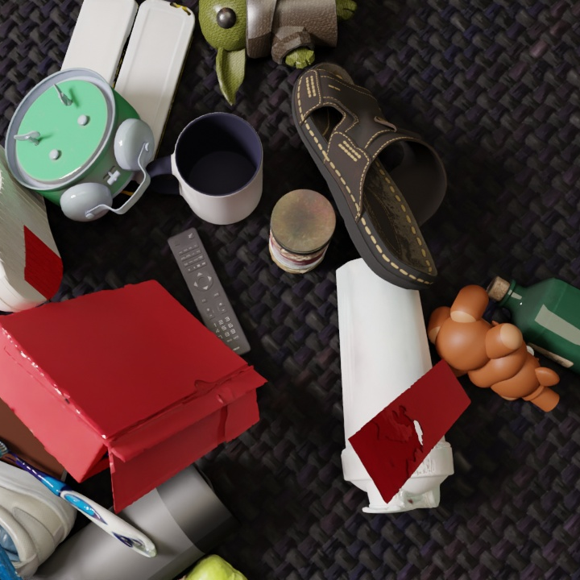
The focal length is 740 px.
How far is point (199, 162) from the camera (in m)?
0.661
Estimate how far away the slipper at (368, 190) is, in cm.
65.6
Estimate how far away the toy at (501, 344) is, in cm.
66.6
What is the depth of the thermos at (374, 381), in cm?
66.3
